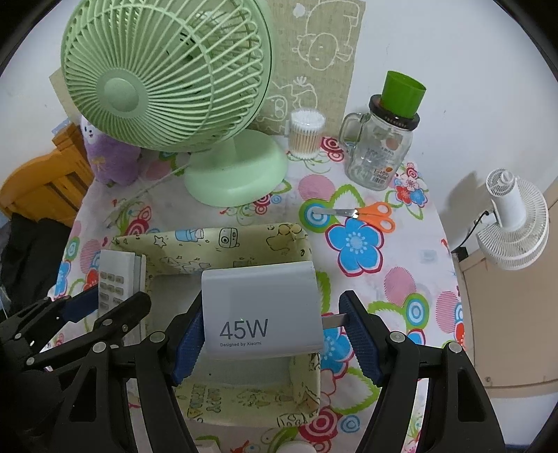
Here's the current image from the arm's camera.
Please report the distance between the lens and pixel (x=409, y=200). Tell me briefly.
By my estimate, pixel (x=409, y=200) is 312 millimetres from the camera.
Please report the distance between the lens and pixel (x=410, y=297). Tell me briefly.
By my estimate, pixel (x=410, y=297) is 239 millimetres from the camera.
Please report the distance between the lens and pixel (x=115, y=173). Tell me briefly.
By my estimate, pixel (x=115, y=173) is 300 millimetres from the camera.
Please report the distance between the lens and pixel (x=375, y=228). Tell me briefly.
By my estimate, pixel (x=375, y=228) is 287 millimetres from the camera.
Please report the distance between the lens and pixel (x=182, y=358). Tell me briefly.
By my estimate, pixel (x=182, y=358) is 68 millimetres from the camera.
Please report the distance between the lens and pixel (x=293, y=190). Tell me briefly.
By my estimate, pixel (x=293, y=190) is 315 millimetres from the camera.
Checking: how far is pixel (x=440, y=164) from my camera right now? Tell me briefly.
Pixel (x=440, y=164) is at a depth of 425 millimetres.
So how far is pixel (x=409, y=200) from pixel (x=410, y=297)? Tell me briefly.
From pixel (x=409, y=200) to pixel (x=410, y=297) it is 166 millimetres.
